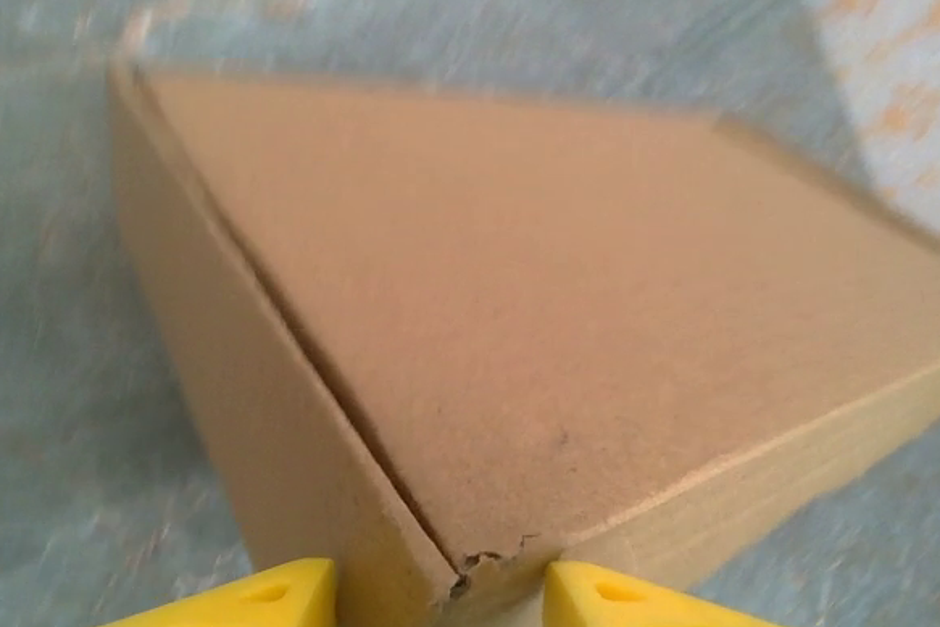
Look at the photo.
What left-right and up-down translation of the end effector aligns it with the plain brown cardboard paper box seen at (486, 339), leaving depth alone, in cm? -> 0.8 right; 2.5 up
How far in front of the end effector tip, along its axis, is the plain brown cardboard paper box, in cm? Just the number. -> 3.4
